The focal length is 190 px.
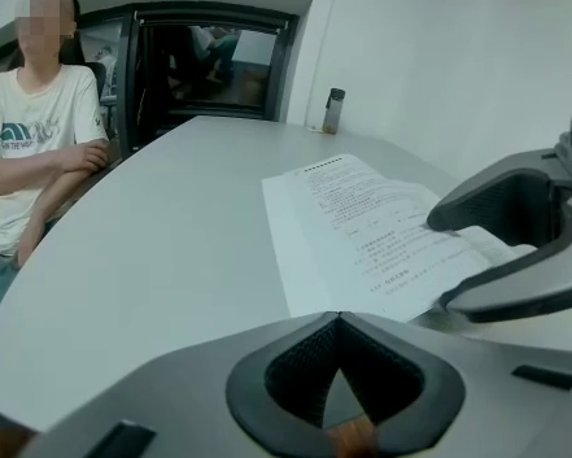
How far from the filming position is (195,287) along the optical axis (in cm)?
14.7

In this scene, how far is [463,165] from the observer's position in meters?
0.586

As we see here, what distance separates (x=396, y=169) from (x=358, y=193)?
351 mm

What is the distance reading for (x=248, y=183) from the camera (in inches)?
11.37

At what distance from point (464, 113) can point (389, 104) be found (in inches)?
16.84

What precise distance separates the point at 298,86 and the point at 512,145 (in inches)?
38.27

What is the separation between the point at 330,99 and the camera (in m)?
0.724

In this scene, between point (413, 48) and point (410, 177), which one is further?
point (413, 48)

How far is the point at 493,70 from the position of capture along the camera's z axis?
0.364 meters

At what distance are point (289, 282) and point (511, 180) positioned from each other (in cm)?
18.2

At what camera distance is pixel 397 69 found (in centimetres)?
73.7

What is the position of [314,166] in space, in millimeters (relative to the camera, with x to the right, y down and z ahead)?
(41, -96, 290)

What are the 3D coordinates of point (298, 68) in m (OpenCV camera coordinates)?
(0.020, -0.713, 0.728)

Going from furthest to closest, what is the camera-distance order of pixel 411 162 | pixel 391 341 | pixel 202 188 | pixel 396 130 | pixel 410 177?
pixel 396 130, pixel 411 162, pixel 410 177, pixel 202 188, pixel 391 341

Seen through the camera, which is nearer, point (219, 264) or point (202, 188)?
point (219, 264)

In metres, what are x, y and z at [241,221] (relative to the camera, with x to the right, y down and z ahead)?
(-0.047, -0.008, 0.215)

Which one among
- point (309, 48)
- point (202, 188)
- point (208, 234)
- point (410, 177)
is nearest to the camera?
point (208, 234)

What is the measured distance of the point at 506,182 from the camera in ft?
0.255

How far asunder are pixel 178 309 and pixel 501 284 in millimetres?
196

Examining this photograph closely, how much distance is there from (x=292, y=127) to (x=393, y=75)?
65.0cm

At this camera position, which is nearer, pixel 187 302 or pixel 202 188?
pixel 187 302

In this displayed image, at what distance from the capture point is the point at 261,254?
0.178 m

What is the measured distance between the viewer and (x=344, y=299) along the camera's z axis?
134mm
